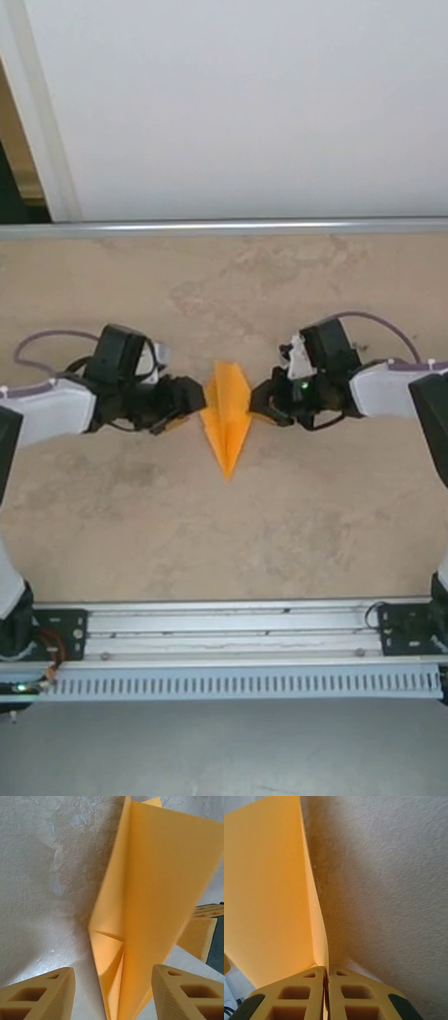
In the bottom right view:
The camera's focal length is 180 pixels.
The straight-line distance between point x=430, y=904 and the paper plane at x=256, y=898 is 4 in.
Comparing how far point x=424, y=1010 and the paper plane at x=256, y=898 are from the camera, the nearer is point x=424, y=1010.
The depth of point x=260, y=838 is 4 in.
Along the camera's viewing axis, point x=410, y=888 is 3 in out.
